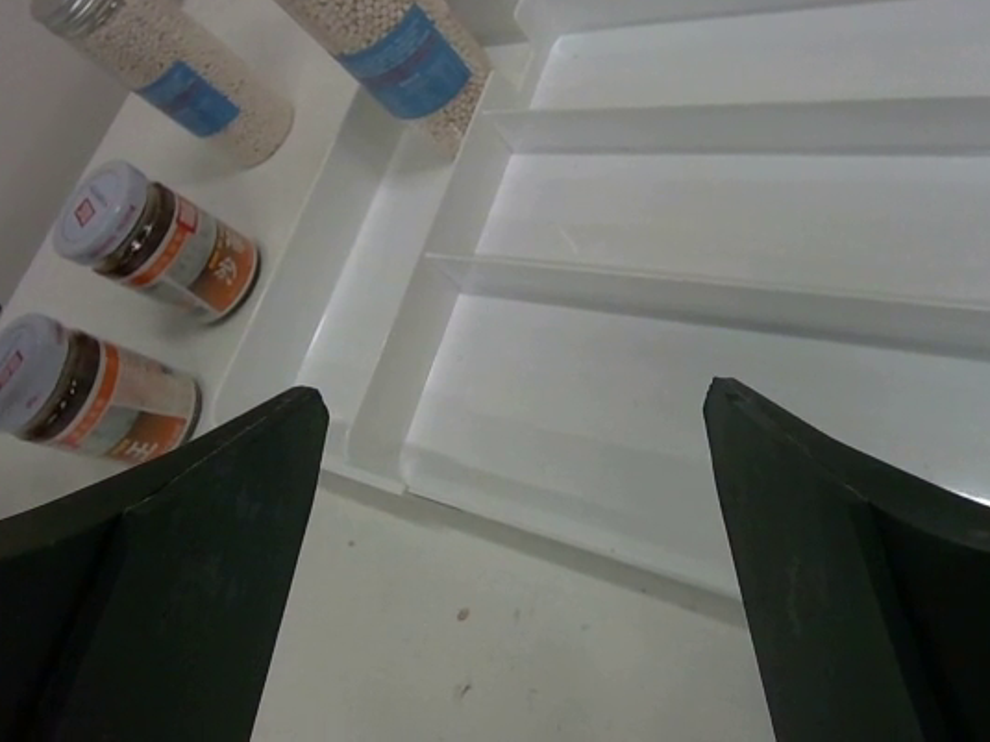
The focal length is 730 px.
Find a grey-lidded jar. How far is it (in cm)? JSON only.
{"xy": [93, 2], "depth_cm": 39.6}
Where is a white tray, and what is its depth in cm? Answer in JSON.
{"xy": [816, 173], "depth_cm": 29.8}
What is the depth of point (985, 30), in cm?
29.0
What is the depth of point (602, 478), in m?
0.287
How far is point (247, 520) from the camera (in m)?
0.109
